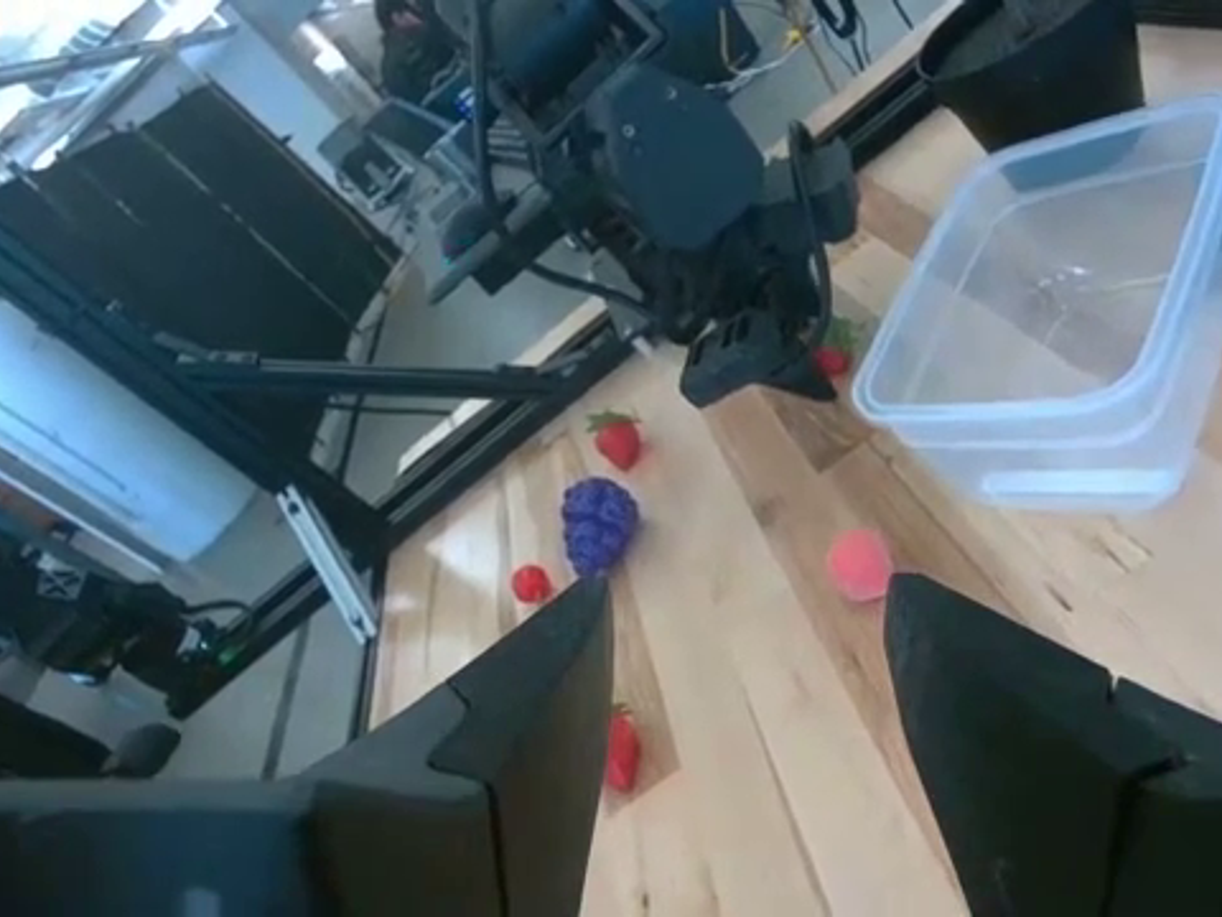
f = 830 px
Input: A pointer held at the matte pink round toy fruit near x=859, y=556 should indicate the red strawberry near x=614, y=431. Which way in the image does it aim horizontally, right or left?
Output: left
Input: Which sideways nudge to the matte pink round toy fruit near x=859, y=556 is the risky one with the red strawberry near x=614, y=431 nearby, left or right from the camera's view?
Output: left
